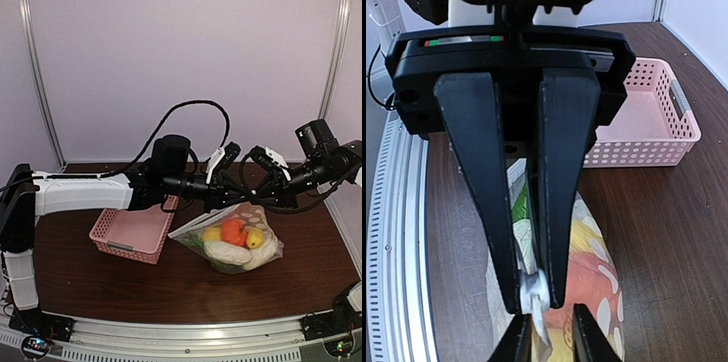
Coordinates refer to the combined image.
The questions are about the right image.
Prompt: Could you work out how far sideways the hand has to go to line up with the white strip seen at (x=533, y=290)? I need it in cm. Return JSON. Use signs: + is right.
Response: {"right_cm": -0.6}

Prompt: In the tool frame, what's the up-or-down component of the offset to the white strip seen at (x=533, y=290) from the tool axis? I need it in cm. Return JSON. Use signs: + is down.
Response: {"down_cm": -2.4}

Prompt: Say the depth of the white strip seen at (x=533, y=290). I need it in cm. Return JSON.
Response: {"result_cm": 7.6}

